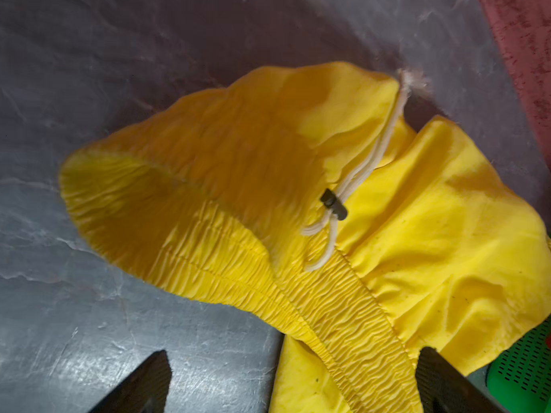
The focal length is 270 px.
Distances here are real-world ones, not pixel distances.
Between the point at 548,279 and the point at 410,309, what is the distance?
0.186 metres

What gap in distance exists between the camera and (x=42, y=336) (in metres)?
0.148

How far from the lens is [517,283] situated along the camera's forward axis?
0.780ft

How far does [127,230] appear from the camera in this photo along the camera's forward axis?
0.126 meters

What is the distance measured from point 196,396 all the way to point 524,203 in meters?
0.304

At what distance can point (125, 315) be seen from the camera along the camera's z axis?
166 millimetres

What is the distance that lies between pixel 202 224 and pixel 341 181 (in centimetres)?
8.3

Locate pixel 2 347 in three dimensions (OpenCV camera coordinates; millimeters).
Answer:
(-134, 65, 141)

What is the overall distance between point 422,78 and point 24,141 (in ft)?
1.044

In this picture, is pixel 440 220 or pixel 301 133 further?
pixel 440 220

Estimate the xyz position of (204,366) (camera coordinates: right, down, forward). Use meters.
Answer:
(-0.050, 0.107, 0.195)

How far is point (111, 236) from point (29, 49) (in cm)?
9.0

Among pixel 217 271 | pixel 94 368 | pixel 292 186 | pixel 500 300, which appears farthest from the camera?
pixel 500 300

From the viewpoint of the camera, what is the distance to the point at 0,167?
133 mm

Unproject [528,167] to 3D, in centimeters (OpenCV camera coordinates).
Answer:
(43.6, -6.3, 43.6)

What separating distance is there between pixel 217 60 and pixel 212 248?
0.111 m

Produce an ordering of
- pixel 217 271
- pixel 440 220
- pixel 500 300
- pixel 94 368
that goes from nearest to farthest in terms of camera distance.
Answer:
pixel 217 271
pixel 94 368
pixel 440 220
pixel 500 300

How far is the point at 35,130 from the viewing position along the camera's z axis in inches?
5.39

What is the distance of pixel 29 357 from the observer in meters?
0.147

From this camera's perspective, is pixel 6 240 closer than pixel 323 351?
Yes

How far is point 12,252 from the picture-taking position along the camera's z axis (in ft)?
0.455

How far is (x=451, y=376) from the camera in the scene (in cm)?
7.3

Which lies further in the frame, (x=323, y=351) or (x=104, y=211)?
(x=323, y=351)
